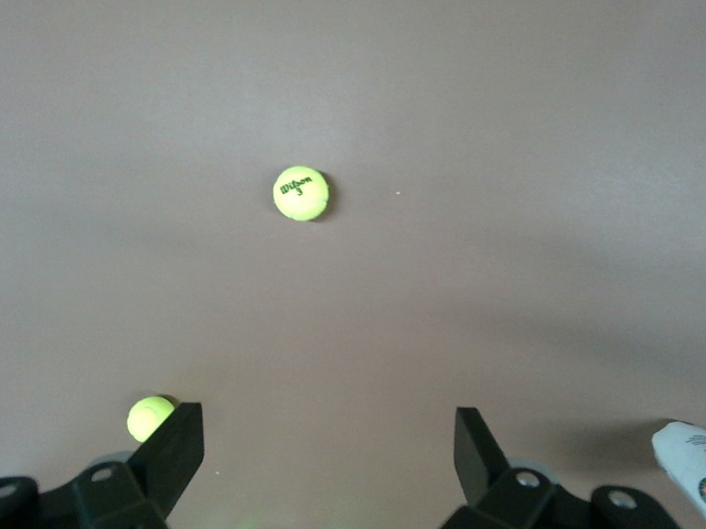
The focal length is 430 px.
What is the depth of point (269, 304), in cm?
61.9
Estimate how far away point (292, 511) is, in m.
0.683
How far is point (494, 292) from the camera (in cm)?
56.9
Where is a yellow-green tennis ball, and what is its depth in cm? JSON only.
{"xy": [300, 192], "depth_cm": 52.0}
